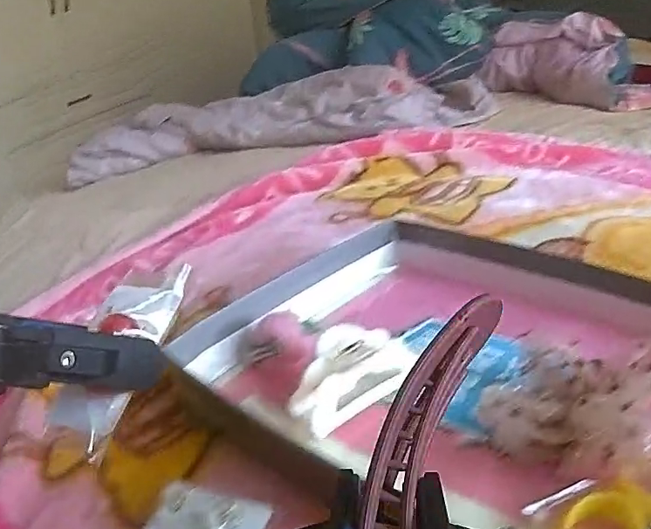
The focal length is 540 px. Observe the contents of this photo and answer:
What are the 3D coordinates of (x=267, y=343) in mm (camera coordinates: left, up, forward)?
(36, -47, 323)

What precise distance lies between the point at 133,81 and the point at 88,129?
12.98 inches

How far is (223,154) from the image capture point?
1.05 metres

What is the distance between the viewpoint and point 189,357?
321 millimetres

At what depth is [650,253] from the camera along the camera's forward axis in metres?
0.41

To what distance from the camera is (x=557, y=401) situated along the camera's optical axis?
0.23 m

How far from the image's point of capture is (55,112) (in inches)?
82.92

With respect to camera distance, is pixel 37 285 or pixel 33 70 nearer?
pixel 37 285

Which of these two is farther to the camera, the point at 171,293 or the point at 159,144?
the point at 159,144

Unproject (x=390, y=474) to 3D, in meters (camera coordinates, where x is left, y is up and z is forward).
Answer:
(-0.013, -0.043, 0.104)

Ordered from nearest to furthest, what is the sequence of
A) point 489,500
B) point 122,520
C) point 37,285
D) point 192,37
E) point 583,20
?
point 489,500, point 122,520, point 37,285, point 583,20, point 192,37

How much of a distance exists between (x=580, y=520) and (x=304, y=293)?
249 millimetres

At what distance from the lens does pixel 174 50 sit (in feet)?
8.32

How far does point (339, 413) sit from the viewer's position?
10.70 inches

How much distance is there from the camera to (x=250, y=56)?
2953 mm

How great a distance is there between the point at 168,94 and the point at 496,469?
8.811 ft

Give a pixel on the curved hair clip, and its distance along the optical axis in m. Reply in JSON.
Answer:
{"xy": [419, 412], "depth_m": 0.111}

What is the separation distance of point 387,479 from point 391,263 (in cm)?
34.6
